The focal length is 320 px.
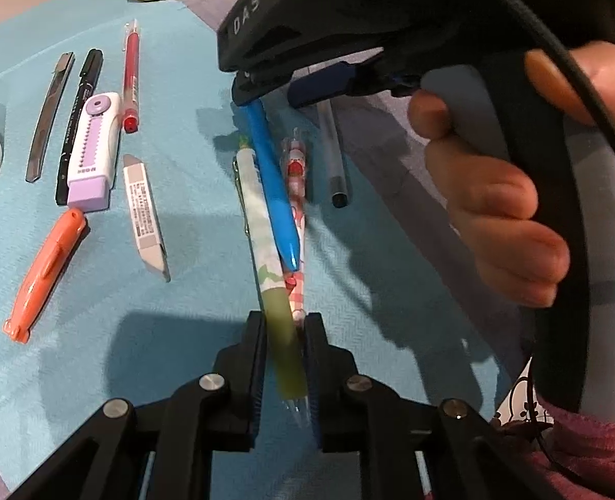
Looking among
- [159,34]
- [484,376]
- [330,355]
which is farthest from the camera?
[159,34]

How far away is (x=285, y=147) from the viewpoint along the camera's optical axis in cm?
16.3

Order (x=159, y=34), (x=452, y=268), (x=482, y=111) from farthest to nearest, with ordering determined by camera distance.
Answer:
1. (x=159, y=34)
2. (x=452, y=268)
3. (x=482, y=111)

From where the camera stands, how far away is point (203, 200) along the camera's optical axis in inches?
5.64

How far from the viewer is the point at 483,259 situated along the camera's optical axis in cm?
7.8

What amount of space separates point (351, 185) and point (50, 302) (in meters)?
0.163

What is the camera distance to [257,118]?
0.157m

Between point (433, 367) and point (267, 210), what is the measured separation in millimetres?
109

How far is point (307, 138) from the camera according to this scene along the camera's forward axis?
0.177m

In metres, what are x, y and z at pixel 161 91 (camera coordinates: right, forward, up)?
(-0.092, 0.167, 0.101)

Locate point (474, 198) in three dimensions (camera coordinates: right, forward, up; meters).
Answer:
(0.043, 0.073, 0.013)

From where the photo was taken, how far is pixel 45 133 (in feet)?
0.431

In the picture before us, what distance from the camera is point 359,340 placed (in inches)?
5.30

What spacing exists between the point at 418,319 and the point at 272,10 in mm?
142

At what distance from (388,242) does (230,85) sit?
0.139 meters

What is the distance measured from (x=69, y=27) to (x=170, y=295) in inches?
11.52

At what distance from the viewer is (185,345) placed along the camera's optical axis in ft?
0.377

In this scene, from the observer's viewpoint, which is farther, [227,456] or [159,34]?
[159,34]

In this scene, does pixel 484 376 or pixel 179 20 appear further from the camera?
pixel 179 20

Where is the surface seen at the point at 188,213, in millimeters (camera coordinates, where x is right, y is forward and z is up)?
(-55, 139, 17)

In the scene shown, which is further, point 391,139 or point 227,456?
point 391,139

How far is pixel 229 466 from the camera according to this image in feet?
0.326

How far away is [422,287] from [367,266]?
0.033m
